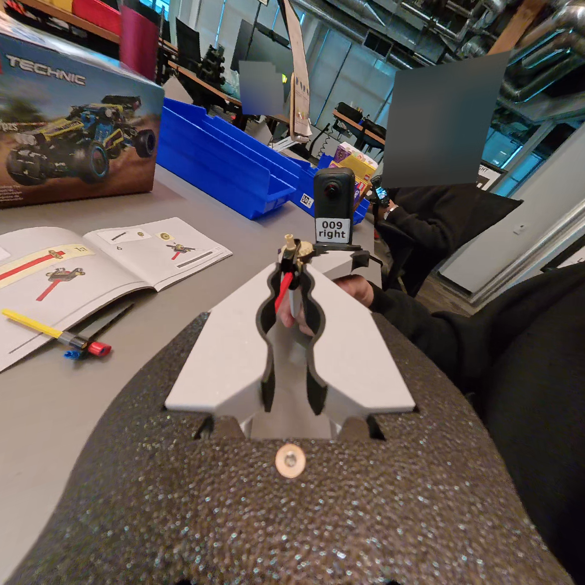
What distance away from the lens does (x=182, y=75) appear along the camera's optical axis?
8.914 ft

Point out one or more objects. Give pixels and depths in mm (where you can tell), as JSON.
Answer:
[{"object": "grey table", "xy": [79, 395], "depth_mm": 161}, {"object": "open instruction booklet", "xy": [111, 262], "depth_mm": 235}, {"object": "red axle", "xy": [282, 292]}]

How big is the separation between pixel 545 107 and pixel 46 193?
553.1cm

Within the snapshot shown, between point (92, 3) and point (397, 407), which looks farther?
point (92, 3)

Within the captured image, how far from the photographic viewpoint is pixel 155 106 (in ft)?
1.041

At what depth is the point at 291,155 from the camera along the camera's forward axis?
1487 mm

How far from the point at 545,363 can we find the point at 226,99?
10.829 feet

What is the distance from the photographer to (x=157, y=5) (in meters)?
4.955

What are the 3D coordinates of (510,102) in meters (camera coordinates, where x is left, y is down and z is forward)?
(-3.343, -2.917, 3.769)

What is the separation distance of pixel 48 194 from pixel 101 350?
21.9cm

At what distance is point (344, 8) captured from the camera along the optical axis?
463.3cm

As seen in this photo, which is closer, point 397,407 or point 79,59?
point 397,407

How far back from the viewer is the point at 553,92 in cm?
338.2

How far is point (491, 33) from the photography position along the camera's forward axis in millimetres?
3284

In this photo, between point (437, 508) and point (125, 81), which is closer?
point (437, 508)

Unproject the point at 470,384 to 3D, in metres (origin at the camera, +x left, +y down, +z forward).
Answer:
(-0.240, 0.125, 0.331)

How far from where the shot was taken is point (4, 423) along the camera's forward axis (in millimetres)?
138

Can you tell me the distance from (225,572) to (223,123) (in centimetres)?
73.7
